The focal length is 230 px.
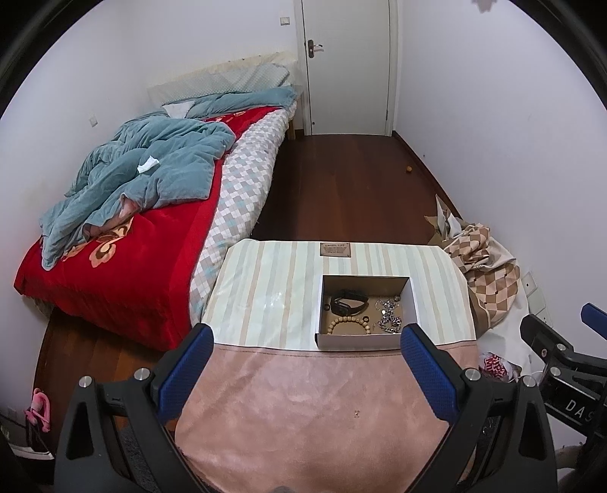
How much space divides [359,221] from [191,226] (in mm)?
960

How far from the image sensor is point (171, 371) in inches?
2.78

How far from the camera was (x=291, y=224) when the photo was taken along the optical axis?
131.6cm

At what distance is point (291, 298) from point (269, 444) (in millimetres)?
303

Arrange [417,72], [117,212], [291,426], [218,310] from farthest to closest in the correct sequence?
[417,72] → [117,212] → [218,310] → [291,426]

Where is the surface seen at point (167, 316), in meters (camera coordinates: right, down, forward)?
(-0.336, 0.143, 0.481)

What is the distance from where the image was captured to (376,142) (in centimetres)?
205.0

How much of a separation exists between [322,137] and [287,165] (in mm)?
699

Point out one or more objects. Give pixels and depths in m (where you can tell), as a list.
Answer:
- bed (152, 213): 0.653 m
- tiny earring (356, 413): 0.330 m
- white open box (410, 303): 0.405 m
- door (348, 65): 1.588 m
- wooden bead bracelet (348, 324)
- black watch band (348, 302)

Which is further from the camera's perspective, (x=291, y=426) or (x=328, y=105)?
(x=328, y=105)

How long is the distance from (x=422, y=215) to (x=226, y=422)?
1.437m

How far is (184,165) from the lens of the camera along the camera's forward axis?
2.249 ft

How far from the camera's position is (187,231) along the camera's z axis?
1.854ft

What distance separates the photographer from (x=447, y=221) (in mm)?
933

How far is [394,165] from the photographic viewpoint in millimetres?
1727

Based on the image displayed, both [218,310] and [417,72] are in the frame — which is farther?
[417,72]

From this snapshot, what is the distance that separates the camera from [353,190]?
4.934ft

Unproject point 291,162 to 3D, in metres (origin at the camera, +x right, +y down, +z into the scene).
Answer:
(-0.114, -0.781, 1.800)
